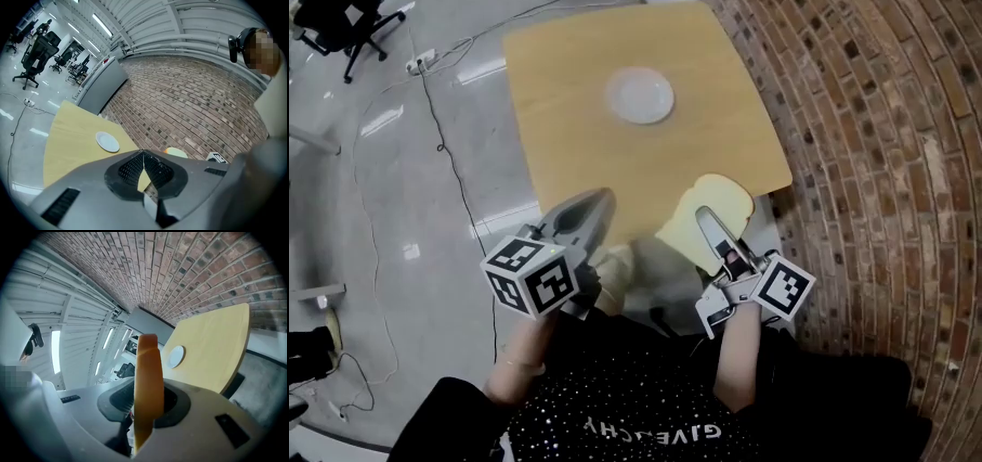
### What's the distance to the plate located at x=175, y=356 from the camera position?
0.40 metres.

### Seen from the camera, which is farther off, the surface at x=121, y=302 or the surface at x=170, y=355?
The surface at x=121, y=302.

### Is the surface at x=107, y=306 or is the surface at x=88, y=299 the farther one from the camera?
The surface at x=107, y=306.

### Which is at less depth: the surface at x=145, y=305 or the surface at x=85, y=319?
The surface at x=145, y=305.

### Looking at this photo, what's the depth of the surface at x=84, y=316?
1.75 metres.

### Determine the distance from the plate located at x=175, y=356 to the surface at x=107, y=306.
2.77 metres.

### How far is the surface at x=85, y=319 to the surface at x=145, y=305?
2.13 metres.

